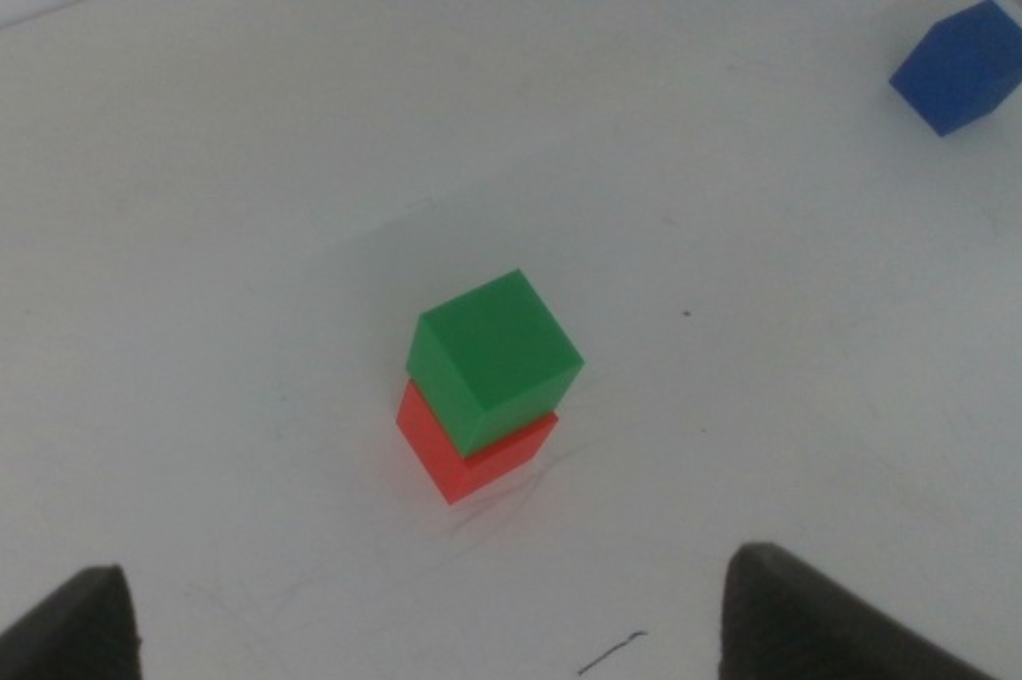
Question: Verify: width of the green cube > 0.04 m?
Answer: Yes.

